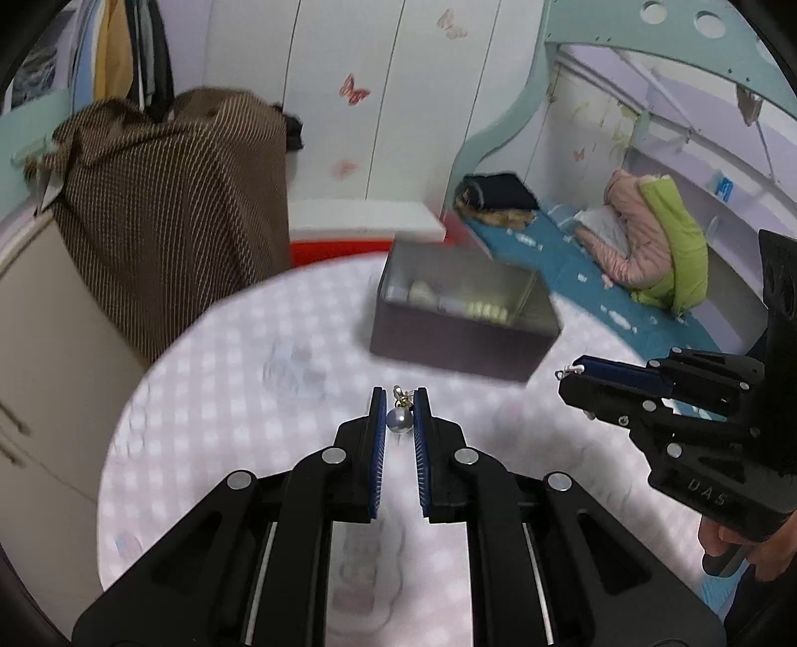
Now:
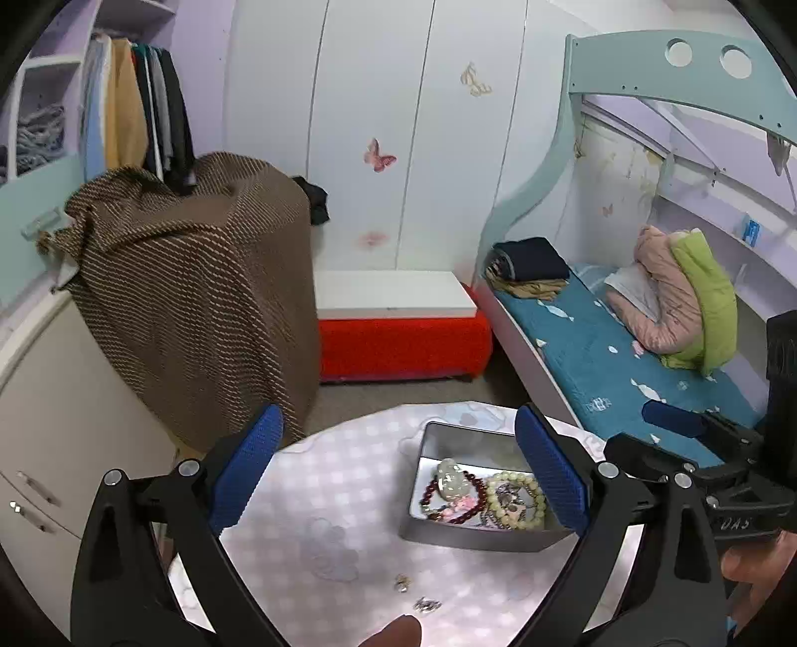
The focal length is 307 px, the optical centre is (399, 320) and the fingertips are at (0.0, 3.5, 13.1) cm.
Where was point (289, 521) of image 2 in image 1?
[255, 345]
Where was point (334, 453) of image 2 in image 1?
[306, 286]
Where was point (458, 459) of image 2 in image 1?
[430, 284]
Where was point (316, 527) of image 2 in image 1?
[282, 349]
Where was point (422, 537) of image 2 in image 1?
[395, 346]
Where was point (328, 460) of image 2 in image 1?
[299, 292]
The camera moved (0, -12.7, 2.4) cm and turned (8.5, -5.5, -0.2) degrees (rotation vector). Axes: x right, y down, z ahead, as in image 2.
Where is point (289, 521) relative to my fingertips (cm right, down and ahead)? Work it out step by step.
Match in image 1: (255, 345)
Lens distortion: too large to triangulate
Depth by eye ≈ 22.1 cm
Right of the camera ≈ -10.0 cm
Down from the camera ≈ 18.3 cm
Offset = (right, down, depth) - fingertips = (-10.0, 18.3, 22.1) - (0.0, 3.5, 13.1) = (-10.0, 14.8, 9.0) cm
Between the fingers? no
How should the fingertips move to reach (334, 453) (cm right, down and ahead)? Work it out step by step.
Match in image 1: (306, 286)
Lens distortion: too large to triangulate
Depth by eye ≈ 29.1 cm
Right of the camera ≈ -6.7 cm
Down from the camera ≈ 13.7 cm
Offset = (right, down, depth) - fingertips = (-6.7, 13.7, 29.1) - (0.0, 3.5, 13.1) = (-6.7, 10.2, 16.0) cm
Between the fingers? no
